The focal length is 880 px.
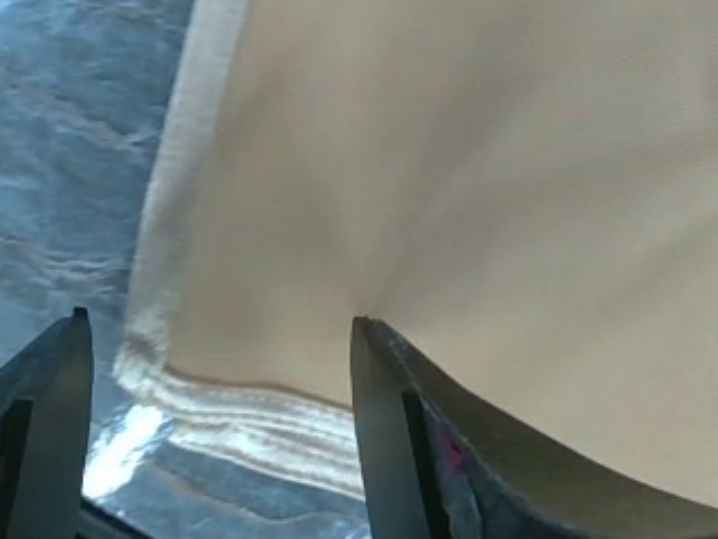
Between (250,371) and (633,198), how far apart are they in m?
0.075

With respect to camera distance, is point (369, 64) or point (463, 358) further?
point (463, 358)

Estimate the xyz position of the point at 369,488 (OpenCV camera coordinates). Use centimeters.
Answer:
(0.1, 3.3, 13.5)

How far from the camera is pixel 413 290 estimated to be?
6.33 inches

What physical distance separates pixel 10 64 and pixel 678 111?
0.109m

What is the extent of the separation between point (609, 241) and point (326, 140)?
51mm

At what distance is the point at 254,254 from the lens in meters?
0.157

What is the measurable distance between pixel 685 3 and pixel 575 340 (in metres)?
0.061

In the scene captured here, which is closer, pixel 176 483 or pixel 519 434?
pixel 519 434

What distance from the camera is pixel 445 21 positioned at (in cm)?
13.8

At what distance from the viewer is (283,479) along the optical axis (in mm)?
182

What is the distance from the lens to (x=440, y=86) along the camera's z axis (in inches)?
5.61

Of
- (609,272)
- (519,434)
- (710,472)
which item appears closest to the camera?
(519,434)

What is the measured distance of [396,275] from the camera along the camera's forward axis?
0.522ft

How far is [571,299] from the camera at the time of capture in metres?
0.162

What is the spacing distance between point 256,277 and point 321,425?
0.035 metres

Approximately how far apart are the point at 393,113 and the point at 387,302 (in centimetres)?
3.6

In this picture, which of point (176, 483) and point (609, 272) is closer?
point (609, 272)

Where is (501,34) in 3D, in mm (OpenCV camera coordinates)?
(22, -37, 139)

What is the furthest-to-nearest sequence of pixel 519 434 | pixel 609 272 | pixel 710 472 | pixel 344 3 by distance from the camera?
pixel 710 472
pixel 609 272
pixel 344 3
pixel 519 434

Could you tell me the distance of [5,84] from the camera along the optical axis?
0.140m

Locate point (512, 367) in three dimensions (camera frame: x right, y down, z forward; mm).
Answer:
(28, 18, 169)

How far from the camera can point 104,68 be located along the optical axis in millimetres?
140
